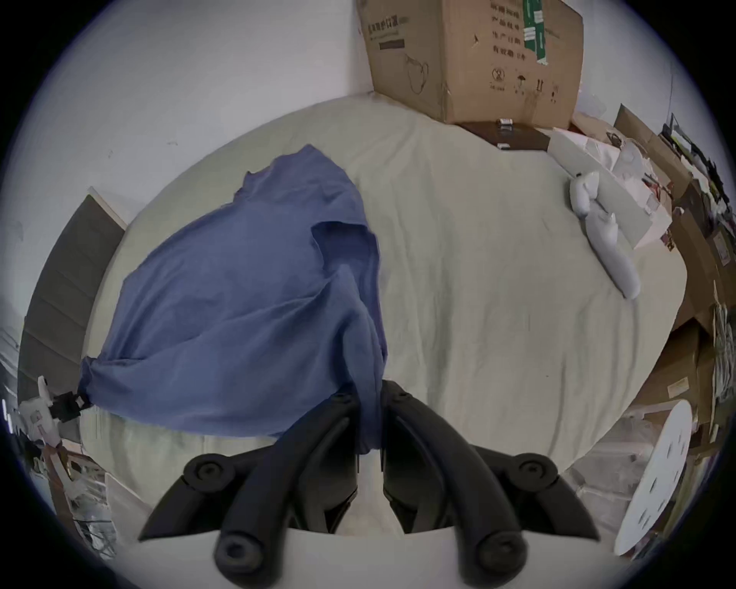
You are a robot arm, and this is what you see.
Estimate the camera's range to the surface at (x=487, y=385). 0.150m
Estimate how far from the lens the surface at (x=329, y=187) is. 0.283m
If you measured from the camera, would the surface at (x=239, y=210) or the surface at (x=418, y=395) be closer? the surface at (x=418, y=395)
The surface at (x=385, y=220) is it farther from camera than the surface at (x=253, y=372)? yes
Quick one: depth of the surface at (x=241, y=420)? 0.152m
